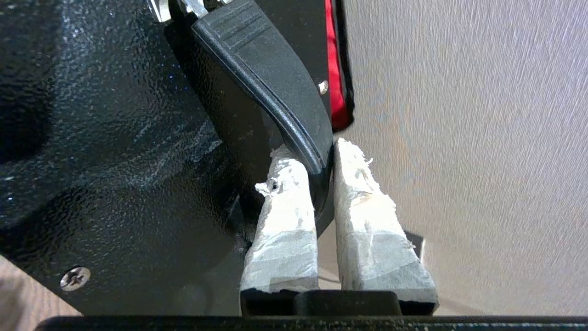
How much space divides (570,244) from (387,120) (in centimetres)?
19.6

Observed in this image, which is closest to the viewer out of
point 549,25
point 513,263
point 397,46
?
point 549,25

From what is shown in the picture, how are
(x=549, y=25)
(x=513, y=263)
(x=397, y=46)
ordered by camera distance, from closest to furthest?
(x=549, y=25) → (x=397, y=46) → (x=513, y=263)

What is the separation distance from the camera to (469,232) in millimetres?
312

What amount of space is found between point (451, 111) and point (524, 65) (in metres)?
0.06

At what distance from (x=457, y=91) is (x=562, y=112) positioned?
69 millimetres

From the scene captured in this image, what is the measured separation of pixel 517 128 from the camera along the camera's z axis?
0.748ft

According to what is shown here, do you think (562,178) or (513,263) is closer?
(562,178)

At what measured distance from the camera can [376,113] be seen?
0.28m

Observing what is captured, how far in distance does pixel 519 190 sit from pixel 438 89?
116 mm

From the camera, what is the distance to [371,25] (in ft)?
0.77

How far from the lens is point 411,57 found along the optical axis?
0.23 metres

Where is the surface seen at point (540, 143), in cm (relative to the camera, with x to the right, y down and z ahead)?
(18.8, -1.8, 22.6)

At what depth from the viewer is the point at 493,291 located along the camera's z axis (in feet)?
1.14

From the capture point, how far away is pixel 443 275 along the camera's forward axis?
0.37 m

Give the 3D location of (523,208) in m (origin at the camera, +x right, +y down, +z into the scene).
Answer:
(0.205, 0.037, 0.264)

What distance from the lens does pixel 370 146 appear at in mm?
308

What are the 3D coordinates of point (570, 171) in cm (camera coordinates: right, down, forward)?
(21.2, 0.3, 22.7)

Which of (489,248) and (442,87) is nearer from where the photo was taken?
(442,87)

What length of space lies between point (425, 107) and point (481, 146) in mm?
57

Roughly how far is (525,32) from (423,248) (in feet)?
0.83

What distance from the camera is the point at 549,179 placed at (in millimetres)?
239
